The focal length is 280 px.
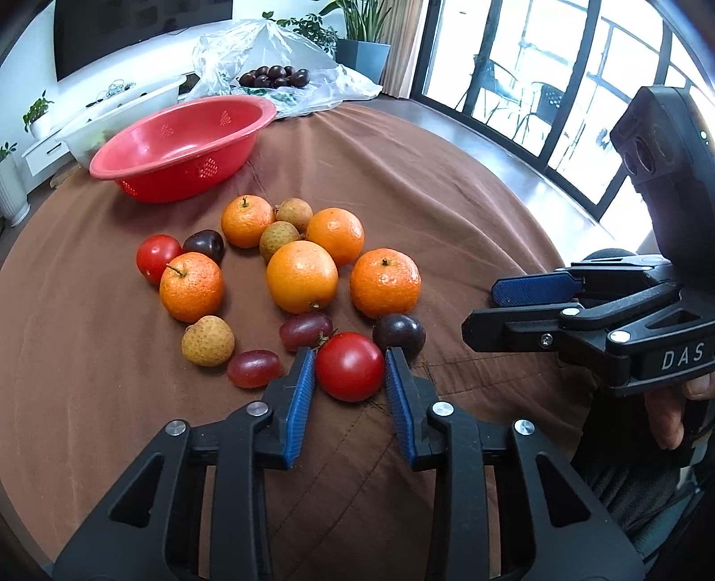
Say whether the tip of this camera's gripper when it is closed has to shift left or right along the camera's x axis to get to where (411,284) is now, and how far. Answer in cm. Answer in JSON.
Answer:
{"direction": "right", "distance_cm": 2.9}

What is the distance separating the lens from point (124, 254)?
6.65 inches

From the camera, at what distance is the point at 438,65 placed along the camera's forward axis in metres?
1.938

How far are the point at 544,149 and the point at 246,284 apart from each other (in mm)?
2335

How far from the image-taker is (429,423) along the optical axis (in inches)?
2.63

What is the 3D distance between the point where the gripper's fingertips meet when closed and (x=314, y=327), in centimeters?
2.5

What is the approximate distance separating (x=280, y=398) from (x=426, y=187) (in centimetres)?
21.2

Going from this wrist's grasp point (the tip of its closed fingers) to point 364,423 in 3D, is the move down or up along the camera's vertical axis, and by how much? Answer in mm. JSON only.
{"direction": "down", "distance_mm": 23}

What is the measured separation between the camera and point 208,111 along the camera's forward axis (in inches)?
9.01

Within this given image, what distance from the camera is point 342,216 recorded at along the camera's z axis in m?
0.147

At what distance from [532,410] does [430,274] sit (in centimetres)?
10.1

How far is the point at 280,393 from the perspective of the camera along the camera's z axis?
0.080 m

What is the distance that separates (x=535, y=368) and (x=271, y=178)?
0.766 ft

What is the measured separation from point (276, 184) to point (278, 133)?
11.5 centimetres

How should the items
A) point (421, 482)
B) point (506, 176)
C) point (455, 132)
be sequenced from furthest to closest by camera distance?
point (455, 132) > point (506, 176) > point (421, 482)

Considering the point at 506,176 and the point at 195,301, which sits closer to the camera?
the point at 195,301

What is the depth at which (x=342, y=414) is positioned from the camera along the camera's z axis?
110 millimetres

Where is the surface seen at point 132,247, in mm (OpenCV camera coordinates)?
(-180, -34, 175)

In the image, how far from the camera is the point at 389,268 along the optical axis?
0.125 metres

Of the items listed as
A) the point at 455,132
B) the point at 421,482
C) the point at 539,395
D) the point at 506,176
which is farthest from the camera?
the point at 455,132

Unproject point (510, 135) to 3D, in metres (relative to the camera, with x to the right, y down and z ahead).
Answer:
(1.382, -1.324, 1.821)

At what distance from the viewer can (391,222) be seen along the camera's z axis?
0.189 meters

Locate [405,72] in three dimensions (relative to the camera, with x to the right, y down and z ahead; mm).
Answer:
(525, -2034, 1970)

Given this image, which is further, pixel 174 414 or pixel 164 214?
pixel 164 214

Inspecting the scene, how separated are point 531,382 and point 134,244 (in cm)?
29.9

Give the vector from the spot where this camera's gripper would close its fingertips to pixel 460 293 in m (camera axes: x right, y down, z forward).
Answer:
(0.066, -0.032, 0.025)
